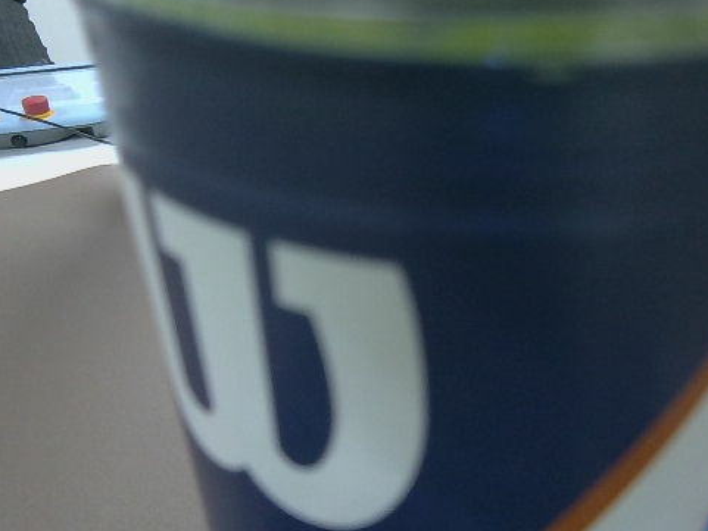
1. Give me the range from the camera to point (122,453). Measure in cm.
I'd say 28.1 cm.
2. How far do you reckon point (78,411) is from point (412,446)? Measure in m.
~0.210 m
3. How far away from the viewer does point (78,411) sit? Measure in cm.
Roughly 30.3 cm from the viewpoint.
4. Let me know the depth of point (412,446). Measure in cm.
14.3 cm, roughly.
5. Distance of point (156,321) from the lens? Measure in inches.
Depth: 13.7 in.
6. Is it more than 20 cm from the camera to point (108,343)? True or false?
True.
